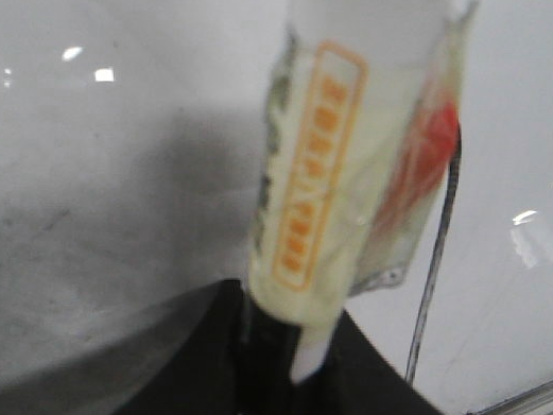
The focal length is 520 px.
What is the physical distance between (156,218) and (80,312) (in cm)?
2.5

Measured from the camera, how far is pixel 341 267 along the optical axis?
0.071 m

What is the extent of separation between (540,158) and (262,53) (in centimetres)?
9.6

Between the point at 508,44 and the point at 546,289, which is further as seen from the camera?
the point at 546,289

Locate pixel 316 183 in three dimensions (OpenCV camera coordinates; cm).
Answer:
(0.5, -0.3, 6.3)

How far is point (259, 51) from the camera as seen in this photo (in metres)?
0.105

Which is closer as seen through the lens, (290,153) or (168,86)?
(290,153)

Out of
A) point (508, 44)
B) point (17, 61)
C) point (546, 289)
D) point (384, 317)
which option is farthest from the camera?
point (546, 289)

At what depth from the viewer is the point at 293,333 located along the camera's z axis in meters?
0.079

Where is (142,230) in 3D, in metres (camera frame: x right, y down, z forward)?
(-0.028, 0.005, 0.109)

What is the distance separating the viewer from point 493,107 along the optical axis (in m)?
0.138

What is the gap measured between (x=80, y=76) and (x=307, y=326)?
5.9 cm

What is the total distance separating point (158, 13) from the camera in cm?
9.4

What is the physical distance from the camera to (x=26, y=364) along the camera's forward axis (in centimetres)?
11.0

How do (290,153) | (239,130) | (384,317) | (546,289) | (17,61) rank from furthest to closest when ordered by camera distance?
(546,289) > (384,317) > (239,130) > (17,61) > (290,153)

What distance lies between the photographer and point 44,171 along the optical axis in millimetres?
97

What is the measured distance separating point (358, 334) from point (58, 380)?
6.6cm

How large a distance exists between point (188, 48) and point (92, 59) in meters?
0.018

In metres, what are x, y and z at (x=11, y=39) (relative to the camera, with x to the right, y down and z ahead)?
(-0.044, -0.028, 0.086)

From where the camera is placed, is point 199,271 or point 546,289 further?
point 546,289

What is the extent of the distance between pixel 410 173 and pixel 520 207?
0.087 metres

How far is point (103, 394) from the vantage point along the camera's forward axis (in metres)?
0.121

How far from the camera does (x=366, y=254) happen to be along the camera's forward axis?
0.123 meters
